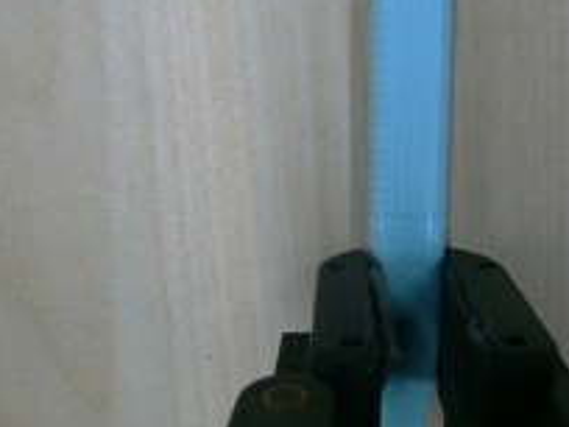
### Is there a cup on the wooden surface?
No, no cup is visible.

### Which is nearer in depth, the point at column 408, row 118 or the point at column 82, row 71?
The point at column 408, row 118.

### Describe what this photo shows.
A long, light-blue plastic object with a ridged upper part lies between two black gripper fingers. Behind it is a pale surface with a wood-grain look, and nothing else stands out in view.

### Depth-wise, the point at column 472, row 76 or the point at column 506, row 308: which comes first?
The point at column 506, row 308.

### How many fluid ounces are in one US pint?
There are 16 US fluid ounces in one US pint.

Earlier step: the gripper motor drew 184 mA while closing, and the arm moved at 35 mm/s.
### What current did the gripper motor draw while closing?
184 mA

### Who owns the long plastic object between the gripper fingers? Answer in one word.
Unknown

